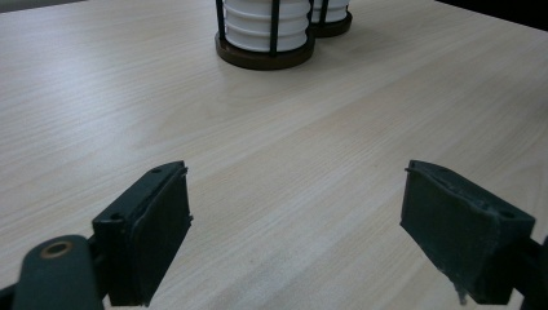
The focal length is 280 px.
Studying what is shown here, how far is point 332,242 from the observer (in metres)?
0.148

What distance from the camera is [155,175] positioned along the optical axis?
0.086 m

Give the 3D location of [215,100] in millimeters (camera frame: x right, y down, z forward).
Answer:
(-49, -47, 237)

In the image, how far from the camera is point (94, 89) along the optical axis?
0.242 meters

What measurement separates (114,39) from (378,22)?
0.334 meters

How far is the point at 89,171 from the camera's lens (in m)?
0.176

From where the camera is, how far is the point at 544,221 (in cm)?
16.3

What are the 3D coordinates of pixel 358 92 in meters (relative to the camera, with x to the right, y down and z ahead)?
(0.077, -0.057, 0.254)

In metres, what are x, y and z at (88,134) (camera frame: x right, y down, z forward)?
(-0.133, -0.015, 0.200)

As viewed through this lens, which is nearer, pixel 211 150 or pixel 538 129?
pixel 211 150

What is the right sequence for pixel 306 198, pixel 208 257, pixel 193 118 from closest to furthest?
pixel 208 257
pixel 306 198
pixel 193 118

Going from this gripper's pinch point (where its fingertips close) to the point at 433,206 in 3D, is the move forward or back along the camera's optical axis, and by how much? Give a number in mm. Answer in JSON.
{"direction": "back", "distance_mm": 33}

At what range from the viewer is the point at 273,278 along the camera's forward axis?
0.133 meters

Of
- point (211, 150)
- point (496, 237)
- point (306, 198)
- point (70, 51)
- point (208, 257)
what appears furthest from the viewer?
point (70, 51)

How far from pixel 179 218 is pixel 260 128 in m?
0.130

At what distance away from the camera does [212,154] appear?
0.627ft

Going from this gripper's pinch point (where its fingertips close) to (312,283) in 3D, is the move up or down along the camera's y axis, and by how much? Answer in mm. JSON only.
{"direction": "down", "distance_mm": 53}

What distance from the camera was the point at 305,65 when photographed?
0.286m

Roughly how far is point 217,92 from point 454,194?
0.208 metres

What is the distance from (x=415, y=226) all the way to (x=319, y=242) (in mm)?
66

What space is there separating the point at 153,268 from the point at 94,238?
1.6 cm

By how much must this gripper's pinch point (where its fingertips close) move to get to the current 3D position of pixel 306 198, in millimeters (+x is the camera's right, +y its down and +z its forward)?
(10, 18, 54)

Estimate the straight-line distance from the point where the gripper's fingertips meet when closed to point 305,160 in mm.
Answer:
78

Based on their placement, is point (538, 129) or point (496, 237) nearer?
point (496, 237)

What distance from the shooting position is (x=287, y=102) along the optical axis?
238mm

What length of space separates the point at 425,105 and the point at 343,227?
155 millimetres

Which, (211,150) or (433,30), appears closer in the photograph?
(211,150)
